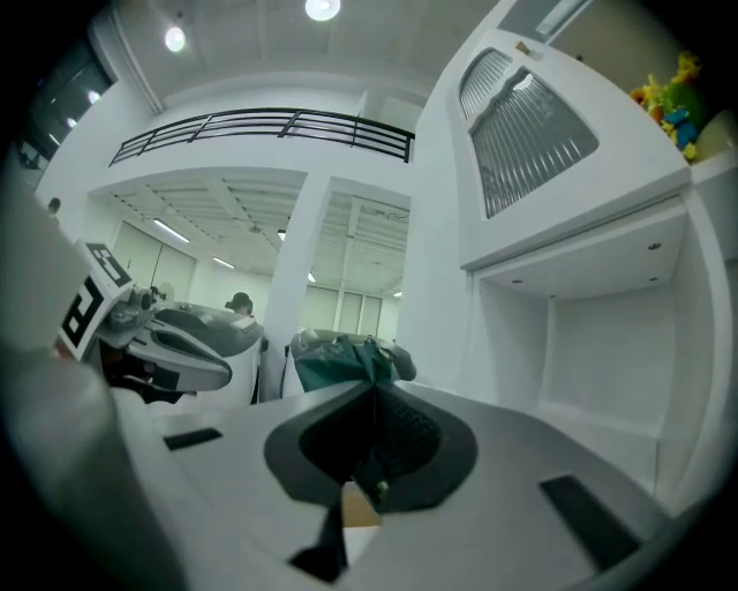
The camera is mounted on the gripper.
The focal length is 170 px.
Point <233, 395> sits 18in from the camera.
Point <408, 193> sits 59in from the camera.
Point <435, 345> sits 30in from the camera.
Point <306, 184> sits 52in from the camera.
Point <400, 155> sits 71in from the camera.
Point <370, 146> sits 69in from the camera.
